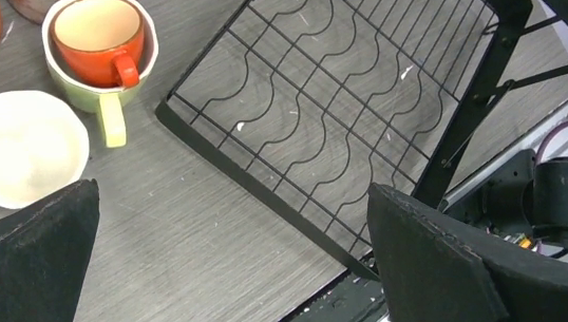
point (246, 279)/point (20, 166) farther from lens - Point (246, 279)
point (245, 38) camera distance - 474 mm
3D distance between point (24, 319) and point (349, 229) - 419 mm
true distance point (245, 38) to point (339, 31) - 115 mm
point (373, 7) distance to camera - 546 mm
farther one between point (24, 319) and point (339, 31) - Point (339, 31)
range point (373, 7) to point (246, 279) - 344 mm
